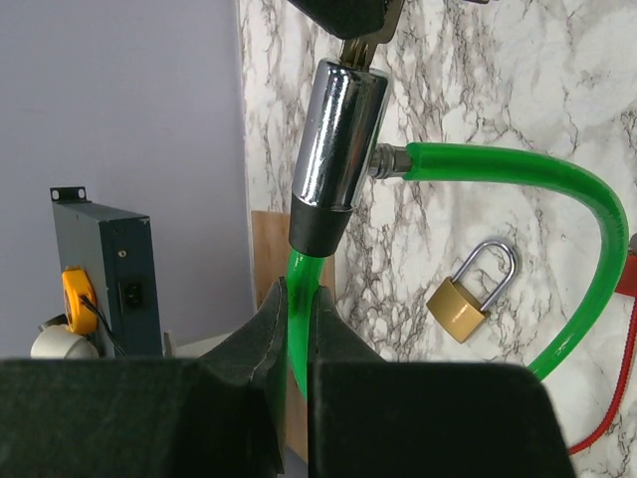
Q: Which object lies further away from the lens, the surface at (572, 299) or the surface at (169, 229)? Answer in a sentence.
A: Ranking the surface at (572, 299) and the surface at (169, 229) by depth, the farther comes out as the surface at (169, 229).
Q: Does the camera see the surface at (232, 283) at a greater distance than the surface at (394, 296)? (Y/N)
A: Y
Q: Tell me how far into the scene the surface at (106, 150) sits, measured from the camera. Answer in a sentence.
A: Judging by eye, the surface at (106, 150) is 59.5 centimetres from the camera.
